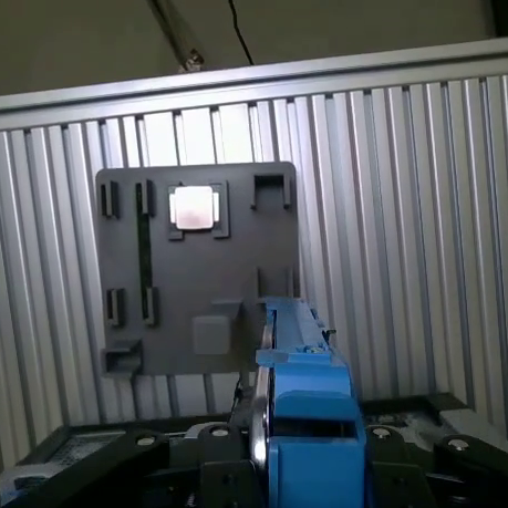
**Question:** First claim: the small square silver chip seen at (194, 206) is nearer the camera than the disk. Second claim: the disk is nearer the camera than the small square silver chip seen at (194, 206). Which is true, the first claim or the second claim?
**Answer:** The second claim.

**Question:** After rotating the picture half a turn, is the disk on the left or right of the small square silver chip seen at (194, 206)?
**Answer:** Left.

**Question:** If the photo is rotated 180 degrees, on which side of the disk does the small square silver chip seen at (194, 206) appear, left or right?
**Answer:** Right.

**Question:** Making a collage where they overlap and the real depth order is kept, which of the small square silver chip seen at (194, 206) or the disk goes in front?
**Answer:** The disk.

